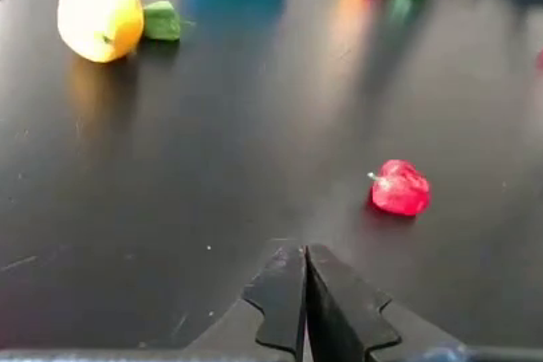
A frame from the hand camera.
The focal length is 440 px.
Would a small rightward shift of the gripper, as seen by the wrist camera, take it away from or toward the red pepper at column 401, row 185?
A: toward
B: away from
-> A
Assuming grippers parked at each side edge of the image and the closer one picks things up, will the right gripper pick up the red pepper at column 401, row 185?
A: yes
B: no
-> A
